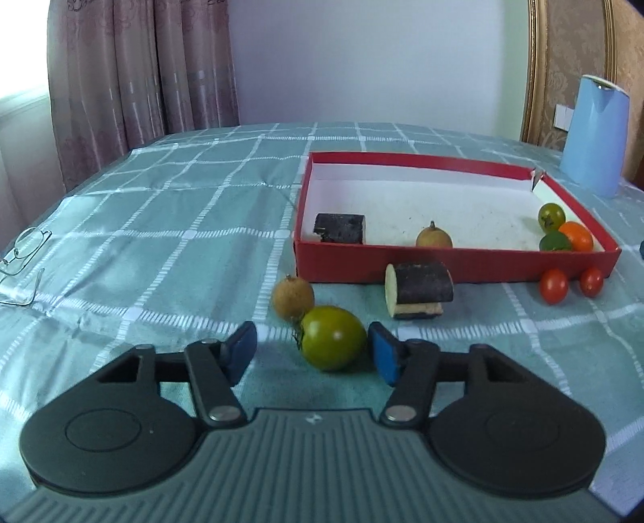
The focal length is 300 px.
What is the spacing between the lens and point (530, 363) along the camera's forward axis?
0.133m

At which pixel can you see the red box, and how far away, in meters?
(455,263), 0.179 meters

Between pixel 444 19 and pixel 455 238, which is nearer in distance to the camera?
pixel 455 238

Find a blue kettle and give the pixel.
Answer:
(596, 136)

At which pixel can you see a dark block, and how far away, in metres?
(340, 227), 0.195 metres

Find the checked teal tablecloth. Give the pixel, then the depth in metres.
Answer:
(181, 241), 0.244 metres

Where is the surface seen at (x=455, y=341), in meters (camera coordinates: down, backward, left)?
(0.049, -0.154, -0.081)

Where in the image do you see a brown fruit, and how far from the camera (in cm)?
(293, 297), 16.3 cm

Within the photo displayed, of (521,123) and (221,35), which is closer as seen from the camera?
(521,123)

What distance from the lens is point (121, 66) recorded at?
601 millimetres

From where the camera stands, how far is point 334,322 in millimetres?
135

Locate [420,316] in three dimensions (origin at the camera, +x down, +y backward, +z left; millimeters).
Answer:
(36, -167, -63)

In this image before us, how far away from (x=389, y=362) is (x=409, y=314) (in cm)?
6.9

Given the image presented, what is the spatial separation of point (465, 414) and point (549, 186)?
37.8 centimetres

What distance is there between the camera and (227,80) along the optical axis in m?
1.113

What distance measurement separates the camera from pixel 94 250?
0.236 metres

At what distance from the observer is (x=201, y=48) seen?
92.2 cm

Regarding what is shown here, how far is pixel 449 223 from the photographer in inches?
10.15

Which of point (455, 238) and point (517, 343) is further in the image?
point (455, 238)

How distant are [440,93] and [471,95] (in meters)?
0.120

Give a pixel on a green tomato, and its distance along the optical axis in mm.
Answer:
[332, 337], 131 mm

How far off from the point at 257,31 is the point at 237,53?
5.41 inches

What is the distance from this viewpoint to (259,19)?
933mm
